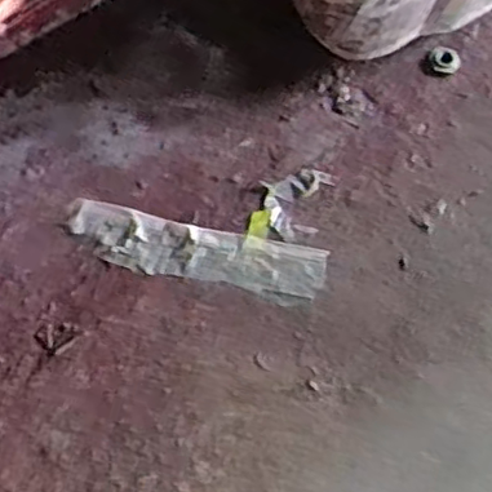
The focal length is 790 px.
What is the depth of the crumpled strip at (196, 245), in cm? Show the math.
Edge pixels: (65, 226), (325, 282)
Real size ~ 26.5 cm
Size in the image = sqrt((325 - 65)**2 + (282 - 226)**2) = 266 px
Distance = focal length * real size / size in the image = 790 * 26.5 / 266 = 78.7 cm
